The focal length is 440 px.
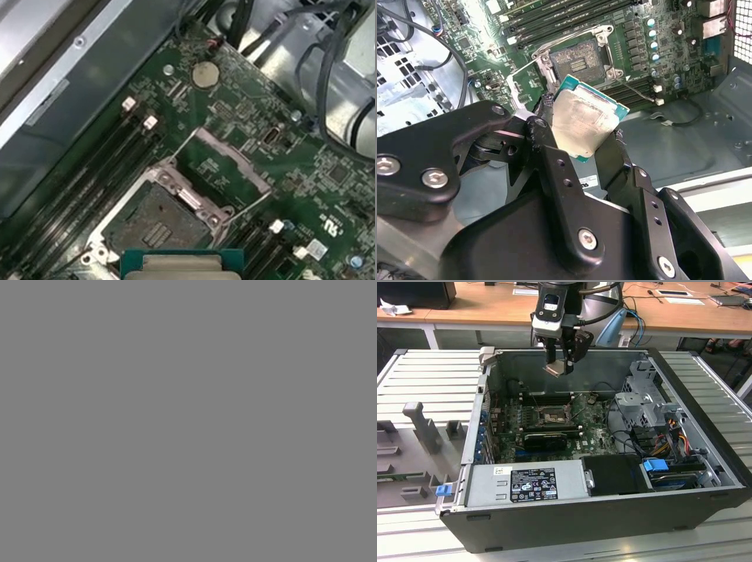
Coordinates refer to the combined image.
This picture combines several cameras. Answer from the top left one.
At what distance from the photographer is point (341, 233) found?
32.7 cm

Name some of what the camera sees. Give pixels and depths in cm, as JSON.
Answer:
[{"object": "cpu cover", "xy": [242, 165], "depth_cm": 32.6}]

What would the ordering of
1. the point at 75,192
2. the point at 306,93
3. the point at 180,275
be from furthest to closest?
the point at 306,93, the point at 75,192, the point at 180,275

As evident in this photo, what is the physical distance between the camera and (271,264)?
0.315 metres

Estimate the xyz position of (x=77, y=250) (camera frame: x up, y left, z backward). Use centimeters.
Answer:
(-8.1, 8.1, -31.6)

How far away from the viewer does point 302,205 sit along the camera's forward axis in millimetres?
327

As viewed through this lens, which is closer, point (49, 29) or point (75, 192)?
point (49, 29)

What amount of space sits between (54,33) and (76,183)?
161mm

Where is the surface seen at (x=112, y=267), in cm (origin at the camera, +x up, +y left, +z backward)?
(-9.2, 5.4, -31.4)

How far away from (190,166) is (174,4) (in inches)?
4.55

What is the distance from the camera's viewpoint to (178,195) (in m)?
0.317

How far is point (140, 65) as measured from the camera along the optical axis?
0.326m

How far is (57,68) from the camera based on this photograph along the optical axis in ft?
0.578

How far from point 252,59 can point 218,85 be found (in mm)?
39

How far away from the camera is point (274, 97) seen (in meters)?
0.332

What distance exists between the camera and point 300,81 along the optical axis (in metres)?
0.346

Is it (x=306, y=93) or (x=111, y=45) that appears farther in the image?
(x=306, y=93)

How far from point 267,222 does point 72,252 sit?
14.4 cm
